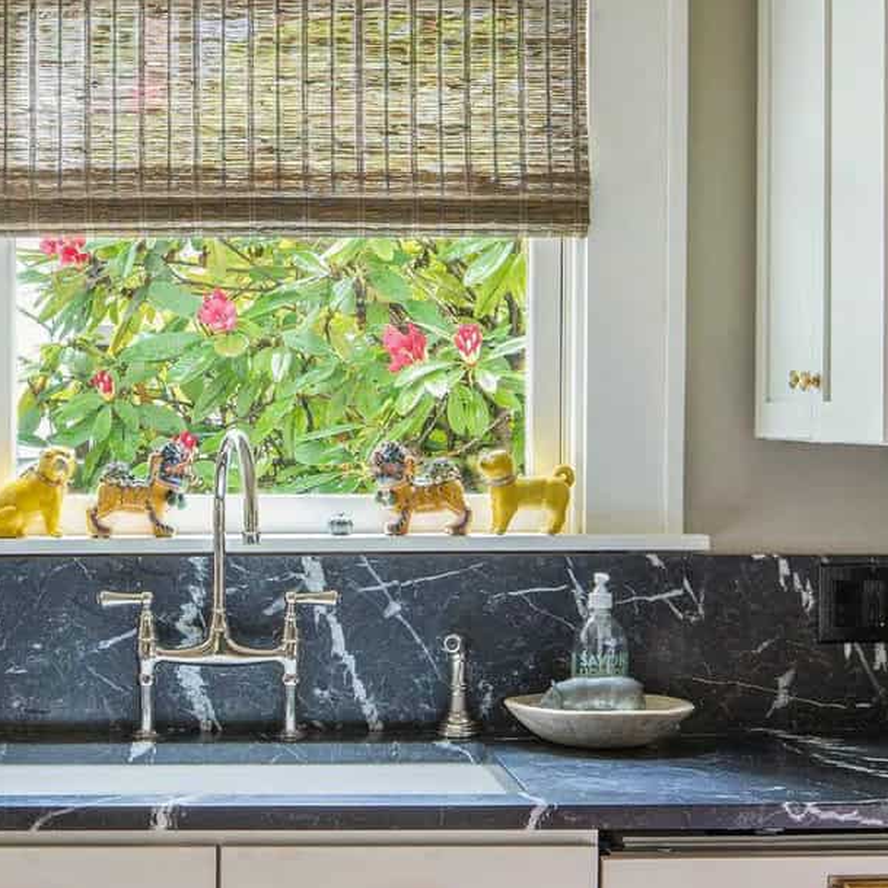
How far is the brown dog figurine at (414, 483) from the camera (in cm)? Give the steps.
Opposite edges: (375, 490), (465, 490)
Actual span ≈ 13.9 cm
Apparent span = 465 - 375 = 90 px
Focal length ≈ 1610 px
Distance = focal length · actual span / apparent span = 1610 · 13.9 / 90 = 248.7 cm
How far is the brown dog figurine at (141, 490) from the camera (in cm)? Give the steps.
Opposite edges: (90, 533), (194, 437)
Actual span ≈ 22.0 cm
Apparent span = √((194 - 90)² + (533 - 437)²) = 142 px
Distance = focal length · actual span / apparent span = 1610 · 22.0 / 142 = 249.4 cm
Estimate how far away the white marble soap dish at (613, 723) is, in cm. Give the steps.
Opposite edges: (508, 712), (693, 712)
Actual span ≈ 26.0 cm
Apparent span = 693 - 508 = 185 px
Distance = focal length · actual span / apparent span = 1610 · 26.0 / 185 = 226.3 cm
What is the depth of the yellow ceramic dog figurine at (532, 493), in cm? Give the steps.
Opposite edges: (480, 475), (575, 475)
Actual span ≈ 14.6 cm
Apparent span = 575 - 480 = 95 px
Distance = focal length · actual span / apparent span = 1610 · 14.6 / 95 = 247.4 cm
